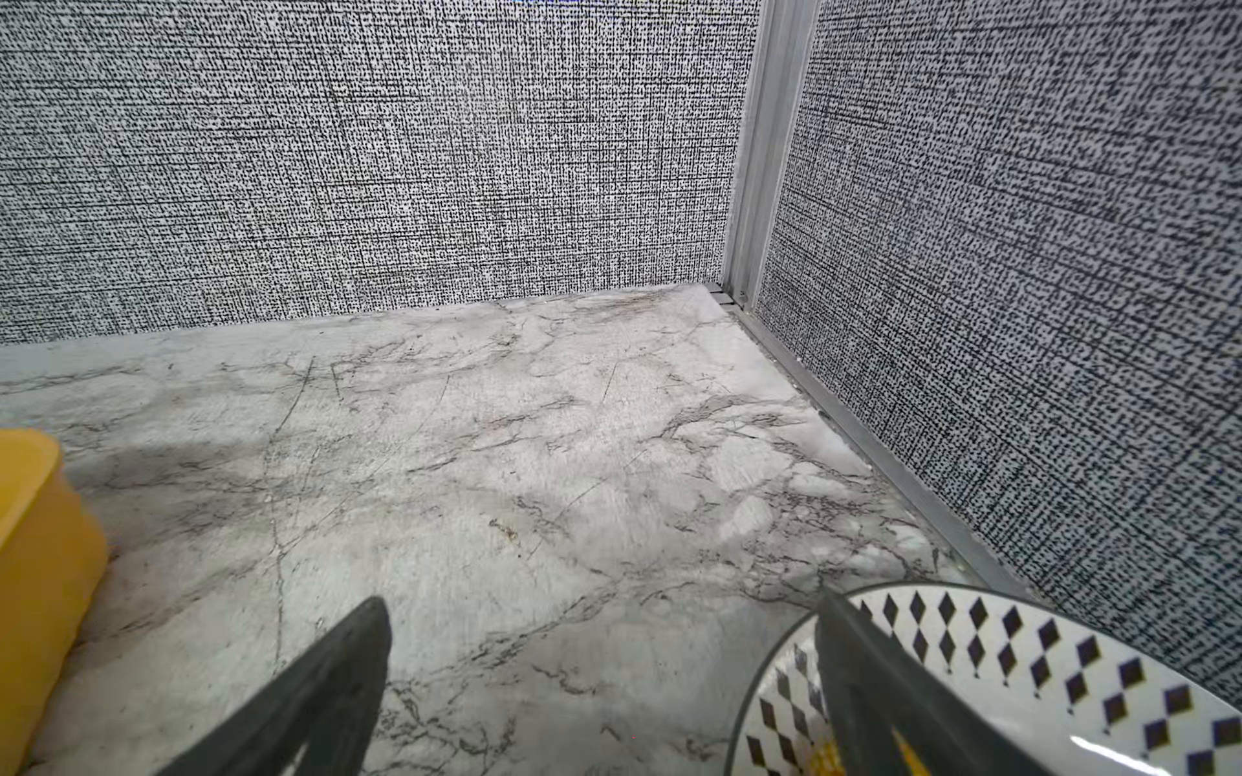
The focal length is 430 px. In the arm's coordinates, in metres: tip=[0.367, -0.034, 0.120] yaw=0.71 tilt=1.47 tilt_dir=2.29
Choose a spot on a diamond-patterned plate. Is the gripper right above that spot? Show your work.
Diamond-patterned plate: pixel (1048, 645)
Where the gripper would land: below the image
Gap right in the image ≈ 0.173 m
Gap up in the image ≈ 0.040 m
Image right, in the arm's axes = (cos(yaw), sin(yaw)) = (cos(0.71), sin(0.71)) = (0.758, 0.652)
Image up, in the arm's axes = (-sin(yaw), cos(yaw)) = (-0.652, 0.758)
Move = gap right * image right + gap up * image up = 0.173 * (0.758, 0.652) + 0.040 * (-0.652, 0.758) = (0.105, 0.143) m
Goal = tip + move = (0.367, -0.034) + (0.105, 0.143) = (0.472, 0.109) m
Distance to move = sqrt(0.105^2 + 0.143^2) = 0.177 m
Lined up (within 0.02 m)? 0.177 >= 0.02, so no
